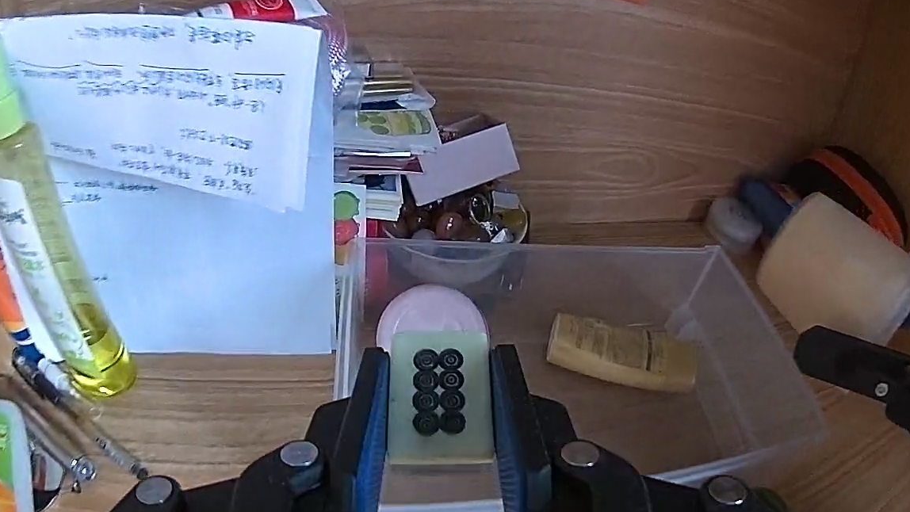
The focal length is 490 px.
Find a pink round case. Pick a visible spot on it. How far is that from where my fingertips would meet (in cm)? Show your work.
Where the fingertips would meet: pixel (442, 367), depth ≈ 13.1 cm
Pink round case: pixel (430, 308), depth ≈ 26.3 cm
Ahead = object depth - fingertip depth = 26.3 - 13.1 = 13.2 cm
Right of the fingertips ≈ -0.7 cm
Down from the fingertips ≈ 0.2 cm
Total distance = √(ahead² + right² + down²) = √(13.2² + (-0.7)² + 0.2²) = 13.2 cm
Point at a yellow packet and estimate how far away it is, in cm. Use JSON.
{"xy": [620, 353], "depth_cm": 29.0}
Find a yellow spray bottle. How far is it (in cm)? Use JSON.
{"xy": [38, 218], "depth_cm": 16.6}
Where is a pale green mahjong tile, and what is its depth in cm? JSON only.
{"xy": [441, 391], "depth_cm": 11.3}
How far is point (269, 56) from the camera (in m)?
0.145
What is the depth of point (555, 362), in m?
0.298
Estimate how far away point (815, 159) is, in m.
0.410
